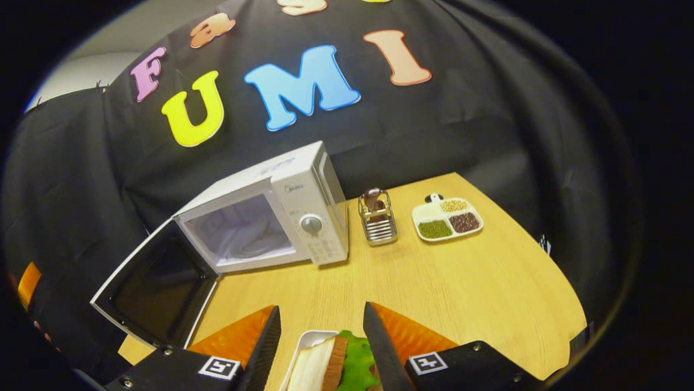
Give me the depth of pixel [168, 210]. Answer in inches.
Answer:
The camera is 30.3 inches from pixel [168, 210].
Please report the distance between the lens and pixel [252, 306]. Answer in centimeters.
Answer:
Approximately 36.6 centimeters.
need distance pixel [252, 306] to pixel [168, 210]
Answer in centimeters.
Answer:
Best guess: 79.8 centimeters.
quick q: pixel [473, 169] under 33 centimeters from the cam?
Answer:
no
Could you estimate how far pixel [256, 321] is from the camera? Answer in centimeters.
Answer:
Maybe 10.0 centimeters.
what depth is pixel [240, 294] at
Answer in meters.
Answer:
Around 0.409 meters.
